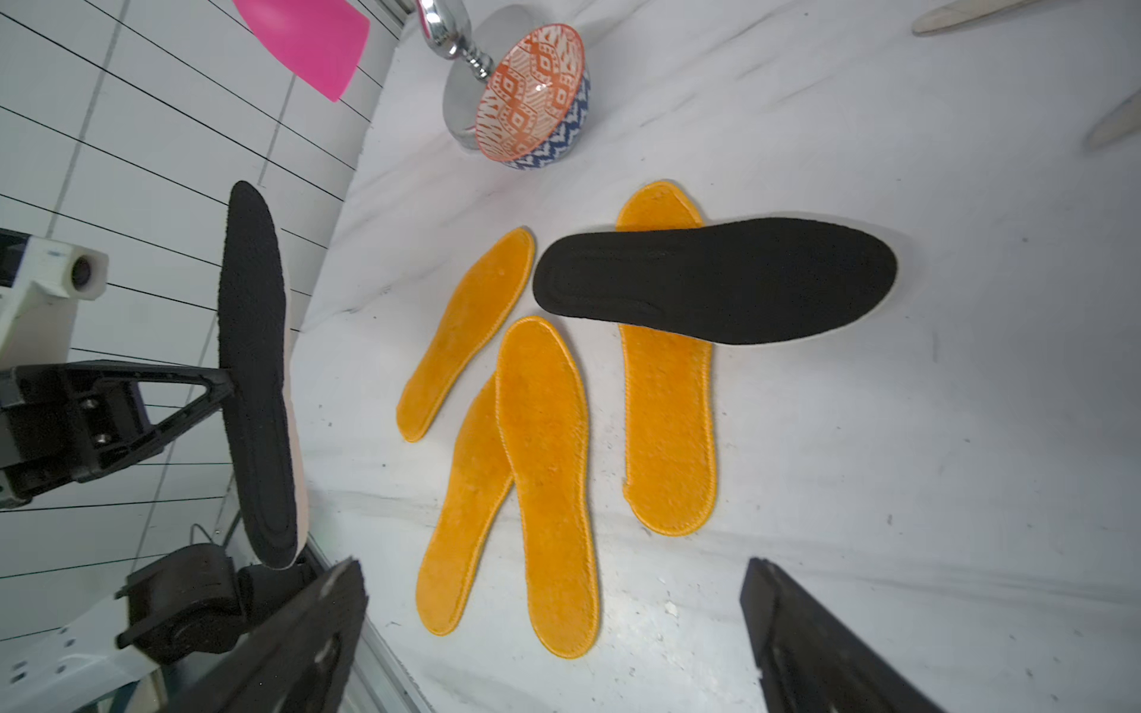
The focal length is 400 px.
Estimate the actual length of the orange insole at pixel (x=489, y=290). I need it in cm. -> 24.1 centimeters
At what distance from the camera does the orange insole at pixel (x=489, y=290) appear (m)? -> 0.397 meters
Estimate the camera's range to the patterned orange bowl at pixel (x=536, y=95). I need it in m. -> 0.386 meters
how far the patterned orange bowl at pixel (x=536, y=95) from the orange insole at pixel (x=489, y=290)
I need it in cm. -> 18.2 centimeters
